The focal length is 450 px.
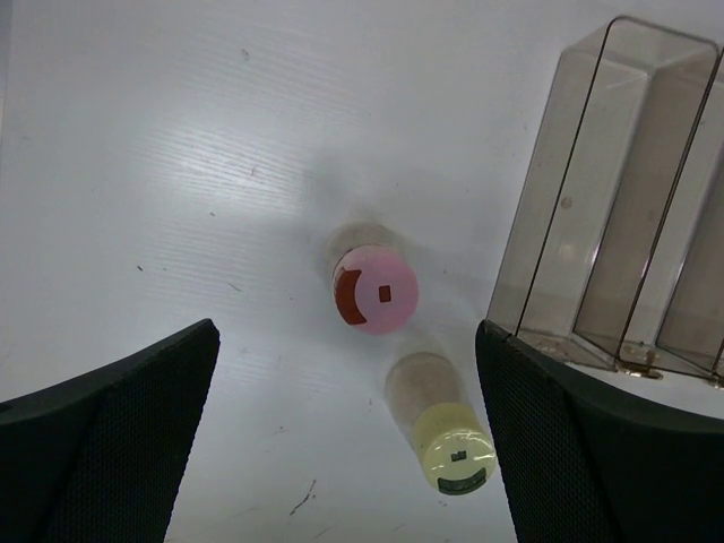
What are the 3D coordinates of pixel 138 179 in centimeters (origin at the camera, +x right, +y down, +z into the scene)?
(-16.3, -7.0, 32.1)

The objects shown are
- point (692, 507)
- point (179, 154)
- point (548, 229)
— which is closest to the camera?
point (692, 507)

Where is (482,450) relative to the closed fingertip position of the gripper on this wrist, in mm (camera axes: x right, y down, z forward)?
(80, 90, 121)

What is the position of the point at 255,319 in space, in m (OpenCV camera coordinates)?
(-0.084, 0.034, 0.349)

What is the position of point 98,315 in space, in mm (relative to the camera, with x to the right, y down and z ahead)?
(-201, 30, 337)

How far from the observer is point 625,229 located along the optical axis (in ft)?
1.19

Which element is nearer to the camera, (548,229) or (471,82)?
(471,82)

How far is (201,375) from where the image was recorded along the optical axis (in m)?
0.13

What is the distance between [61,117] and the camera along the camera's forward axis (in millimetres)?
308

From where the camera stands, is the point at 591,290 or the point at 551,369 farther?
the point at 591,290

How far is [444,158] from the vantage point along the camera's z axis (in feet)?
1.11

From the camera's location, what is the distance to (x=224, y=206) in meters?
0.33

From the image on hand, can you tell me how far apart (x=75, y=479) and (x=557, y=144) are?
0.36m

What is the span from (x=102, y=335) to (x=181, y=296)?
6.9cm

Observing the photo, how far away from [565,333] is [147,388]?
35.4cm

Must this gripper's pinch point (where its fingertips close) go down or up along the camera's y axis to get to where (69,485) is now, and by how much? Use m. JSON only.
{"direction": "down", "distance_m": 0.019}

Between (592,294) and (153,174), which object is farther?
(592,294)

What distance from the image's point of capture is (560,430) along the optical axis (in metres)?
0.08

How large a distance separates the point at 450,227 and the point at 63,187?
11.34 inches

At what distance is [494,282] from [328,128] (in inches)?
7.02

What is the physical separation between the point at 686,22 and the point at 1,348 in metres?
0.58

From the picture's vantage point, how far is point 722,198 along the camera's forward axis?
1.204ft

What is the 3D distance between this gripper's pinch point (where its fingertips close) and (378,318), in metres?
0.10

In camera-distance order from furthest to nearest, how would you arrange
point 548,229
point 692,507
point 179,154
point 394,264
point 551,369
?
point 548,229 > point 179,154 > point 394,264 > point 551,369 > point 692,507

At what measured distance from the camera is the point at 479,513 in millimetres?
403

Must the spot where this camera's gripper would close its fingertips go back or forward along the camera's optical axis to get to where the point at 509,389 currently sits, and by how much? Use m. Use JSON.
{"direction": "back", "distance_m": 0.038}

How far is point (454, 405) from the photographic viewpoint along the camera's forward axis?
291 mm
